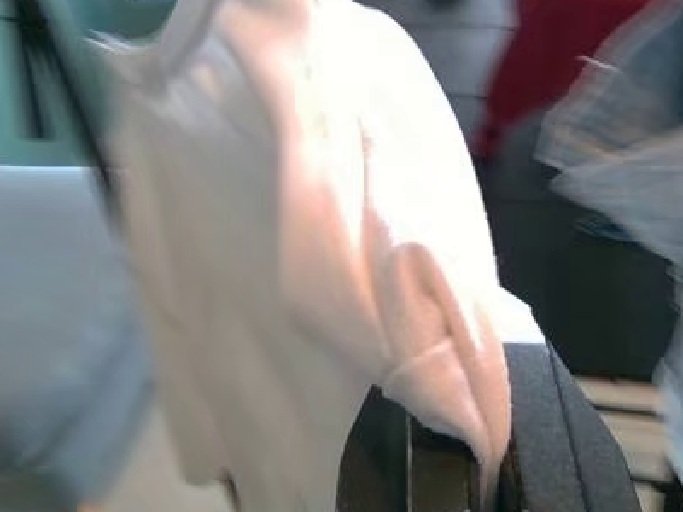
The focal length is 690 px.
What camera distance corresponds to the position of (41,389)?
85.1 cm

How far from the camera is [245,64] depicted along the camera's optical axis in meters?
0.123

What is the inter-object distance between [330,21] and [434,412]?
0.262 feet

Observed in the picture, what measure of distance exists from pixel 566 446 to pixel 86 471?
3.161 ft

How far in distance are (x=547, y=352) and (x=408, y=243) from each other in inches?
0.79

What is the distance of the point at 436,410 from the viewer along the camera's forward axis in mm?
71

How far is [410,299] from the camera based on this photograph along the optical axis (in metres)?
0.077

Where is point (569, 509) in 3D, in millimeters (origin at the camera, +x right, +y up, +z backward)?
(22, -24, -65)

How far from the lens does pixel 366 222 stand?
0.087 meters

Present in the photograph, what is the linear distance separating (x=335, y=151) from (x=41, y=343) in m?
0.869

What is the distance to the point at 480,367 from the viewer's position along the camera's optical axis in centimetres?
7.3

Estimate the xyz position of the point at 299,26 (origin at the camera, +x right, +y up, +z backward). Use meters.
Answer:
(-0.008, 0.041, -0.122)

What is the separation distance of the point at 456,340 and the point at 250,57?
7.1 centimetres

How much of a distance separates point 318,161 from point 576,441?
0.051 m

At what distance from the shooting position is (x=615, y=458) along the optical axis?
0.071 metres

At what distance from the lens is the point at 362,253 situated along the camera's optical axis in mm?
83

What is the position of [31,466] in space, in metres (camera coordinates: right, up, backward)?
(-0.359, -0.243, -0.848)

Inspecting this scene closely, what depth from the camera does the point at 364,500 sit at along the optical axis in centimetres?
7.0
